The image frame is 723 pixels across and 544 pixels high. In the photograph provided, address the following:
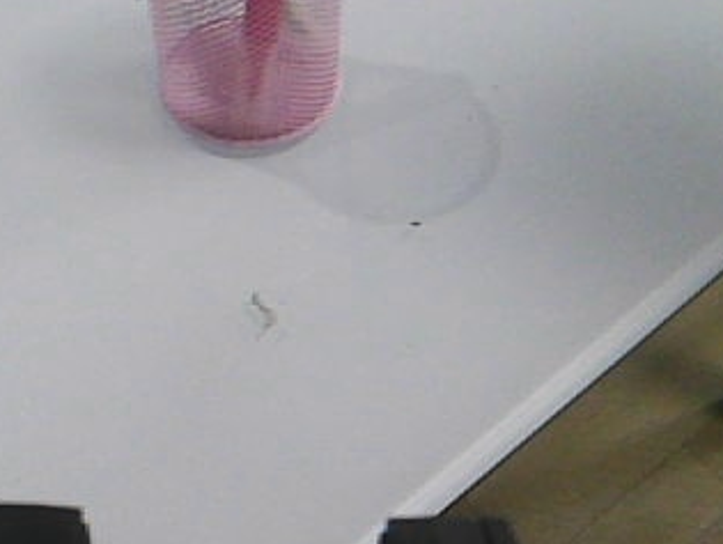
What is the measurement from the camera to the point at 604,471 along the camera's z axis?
1208mm

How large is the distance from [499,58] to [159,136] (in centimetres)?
15.7

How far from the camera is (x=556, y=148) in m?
0.490

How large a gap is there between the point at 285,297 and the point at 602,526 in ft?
2.692

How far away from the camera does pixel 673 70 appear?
0.521 meters

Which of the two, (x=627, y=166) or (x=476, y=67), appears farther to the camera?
(x=476, y=67)

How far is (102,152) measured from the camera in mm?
480

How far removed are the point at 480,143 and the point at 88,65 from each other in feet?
0.593

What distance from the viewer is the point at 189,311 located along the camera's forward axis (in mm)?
432

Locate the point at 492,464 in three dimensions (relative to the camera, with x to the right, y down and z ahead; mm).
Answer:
(46, 68, 401)

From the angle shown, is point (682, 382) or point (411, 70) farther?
point (682, 382)

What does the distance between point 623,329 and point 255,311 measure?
0.138 metres

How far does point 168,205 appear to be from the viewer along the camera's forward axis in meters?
0.463

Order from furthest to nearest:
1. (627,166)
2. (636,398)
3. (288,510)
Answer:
(636,398) → (627,166) → (288,510)

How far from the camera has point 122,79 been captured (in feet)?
1.662

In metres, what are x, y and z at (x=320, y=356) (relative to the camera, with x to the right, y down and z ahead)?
(-0.015, 0.032, 0.422)

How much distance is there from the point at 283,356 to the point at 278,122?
109 mm

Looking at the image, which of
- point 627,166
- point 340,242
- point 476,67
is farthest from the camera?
point 476,67

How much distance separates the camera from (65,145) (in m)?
0.481

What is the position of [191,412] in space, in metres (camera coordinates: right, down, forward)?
(-0.062, 0.051, 0.405)

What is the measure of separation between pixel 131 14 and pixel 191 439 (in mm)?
231

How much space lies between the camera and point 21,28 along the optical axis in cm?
52.4

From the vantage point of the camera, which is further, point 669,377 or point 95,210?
point 669,377
